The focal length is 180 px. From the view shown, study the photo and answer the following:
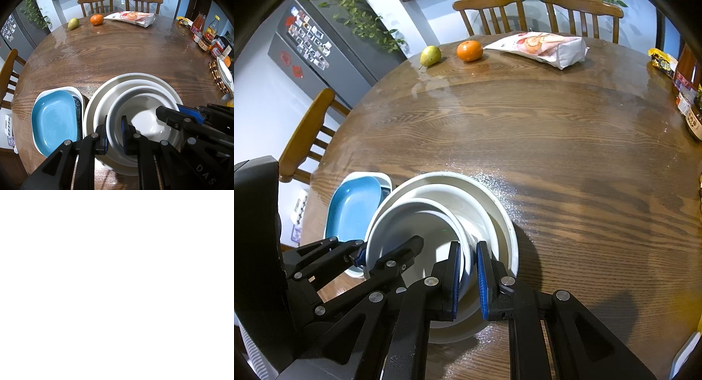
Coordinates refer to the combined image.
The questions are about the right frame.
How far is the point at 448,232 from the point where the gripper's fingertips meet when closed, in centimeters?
2.9

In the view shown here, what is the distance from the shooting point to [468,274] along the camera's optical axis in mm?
97

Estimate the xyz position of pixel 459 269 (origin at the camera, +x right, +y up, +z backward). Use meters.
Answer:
(-0.004, -0.038, -0.094)

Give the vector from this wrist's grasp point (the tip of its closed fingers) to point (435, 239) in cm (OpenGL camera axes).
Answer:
(-2.9, 0.2, -2.6)

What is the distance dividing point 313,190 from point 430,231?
459 mm

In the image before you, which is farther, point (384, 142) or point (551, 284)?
point (384, 142)

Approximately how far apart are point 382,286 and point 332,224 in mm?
222

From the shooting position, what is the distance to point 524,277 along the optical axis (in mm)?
150

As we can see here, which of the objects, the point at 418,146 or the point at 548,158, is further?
the point at 418,146

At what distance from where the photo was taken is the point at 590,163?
0.165 metres

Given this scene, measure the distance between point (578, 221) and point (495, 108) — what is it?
0.634 feet

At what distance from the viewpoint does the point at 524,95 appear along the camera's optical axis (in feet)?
0.769

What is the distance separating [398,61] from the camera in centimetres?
105.0

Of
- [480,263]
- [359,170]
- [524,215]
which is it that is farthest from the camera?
[359,170]

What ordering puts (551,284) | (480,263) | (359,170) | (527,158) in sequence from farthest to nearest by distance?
(359,170) → (527,158) → (551,284) → (480,263)

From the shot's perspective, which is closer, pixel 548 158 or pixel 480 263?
pixel 480 263

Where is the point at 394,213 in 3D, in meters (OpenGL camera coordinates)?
(-0.055, -0.011, -0.129)

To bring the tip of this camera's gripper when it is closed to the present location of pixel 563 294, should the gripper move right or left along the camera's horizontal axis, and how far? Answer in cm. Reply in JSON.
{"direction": "right", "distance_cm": 4.3}

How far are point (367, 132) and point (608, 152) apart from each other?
17.66 inches

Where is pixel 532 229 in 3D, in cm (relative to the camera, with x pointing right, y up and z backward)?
(6.4, -2.9, -16.5)

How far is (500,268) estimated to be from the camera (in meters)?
0.091

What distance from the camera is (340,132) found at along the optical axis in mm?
428

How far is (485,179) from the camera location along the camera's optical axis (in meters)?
0.202

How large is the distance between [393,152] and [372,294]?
0.261m

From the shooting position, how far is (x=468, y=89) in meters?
0.282

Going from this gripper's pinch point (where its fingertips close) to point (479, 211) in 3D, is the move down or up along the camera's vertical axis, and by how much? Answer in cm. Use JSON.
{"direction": "up", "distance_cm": 2.8}

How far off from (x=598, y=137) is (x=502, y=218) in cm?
17.5
